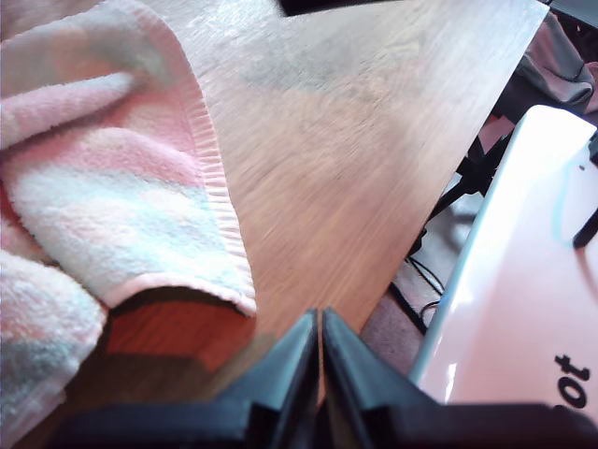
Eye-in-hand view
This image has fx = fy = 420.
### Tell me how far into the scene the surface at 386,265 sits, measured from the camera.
Maybe 23.6 centimeters.

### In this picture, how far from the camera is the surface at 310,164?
Roughly 26.4 centimeters.

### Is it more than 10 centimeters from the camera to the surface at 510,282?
yes

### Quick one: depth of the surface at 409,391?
About 8.3 centimeters from the camera.

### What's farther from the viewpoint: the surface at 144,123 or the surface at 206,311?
The surface at 144,123 lies farther out.

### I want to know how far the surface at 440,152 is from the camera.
I'd say 30.7 centimeters.

